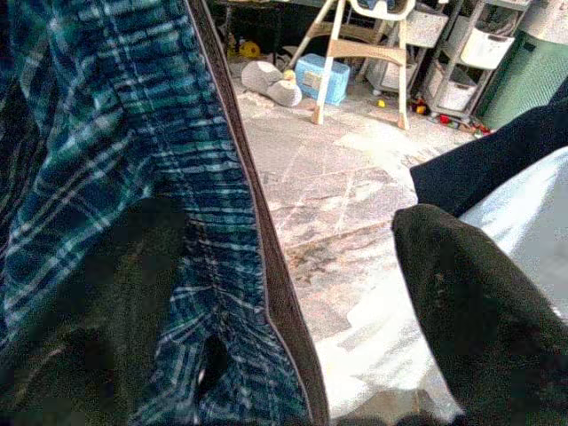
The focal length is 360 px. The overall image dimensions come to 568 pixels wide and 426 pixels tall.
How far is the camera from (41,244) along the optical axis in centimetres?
10.9

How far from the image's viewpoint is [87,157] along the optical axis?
10.2cm

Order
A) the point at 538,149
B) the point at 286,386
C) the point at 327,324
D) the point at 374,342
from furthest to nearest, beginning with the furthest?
1. the point at 327,324
2. the point at 374,342
3. the point at 538,149
4. the point at 286,386

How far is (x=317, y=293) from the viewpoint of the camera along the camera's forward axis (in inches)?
41.03

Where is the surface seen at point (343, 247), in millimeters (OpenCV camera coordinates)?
(184, 119, 1122)

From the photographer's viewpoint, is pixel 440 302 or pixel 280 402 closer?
pixel 440 302

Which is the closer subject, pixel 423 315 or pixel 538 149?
pixel 423 315

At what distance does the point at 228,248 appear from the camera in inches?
4.49

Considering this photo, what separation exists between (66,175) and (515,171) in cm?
39.4

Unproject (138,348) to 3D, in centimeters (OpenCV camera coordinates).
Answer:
(-2.7, 2.6, 6.7)

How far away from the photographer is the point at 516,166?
1.179ft

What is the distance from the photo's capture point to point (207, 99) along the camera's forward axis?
93 mm

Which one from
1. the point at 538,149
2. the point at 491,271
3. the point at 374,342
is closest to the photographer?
the point at 491,271

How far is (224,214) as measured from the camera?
0.108 meters

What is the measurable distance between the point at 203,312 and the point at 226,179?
0.063 meters

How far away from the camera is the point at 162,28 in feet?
0.283

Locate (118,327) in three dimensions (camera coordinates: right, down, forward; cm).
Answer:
(-2.8, 2.0, 6.0)

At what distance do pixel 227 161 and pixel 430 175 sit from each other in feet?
1.187

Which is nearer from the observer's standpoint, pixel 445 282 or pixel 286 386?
pixel 445 282

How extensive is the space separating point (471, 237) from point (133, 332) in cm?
6.8

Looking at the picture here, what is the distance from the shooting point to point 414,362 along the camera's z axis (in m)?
0.471

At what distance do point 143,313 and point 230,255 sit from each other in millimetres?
48

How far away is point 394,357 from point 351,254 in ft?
2.068
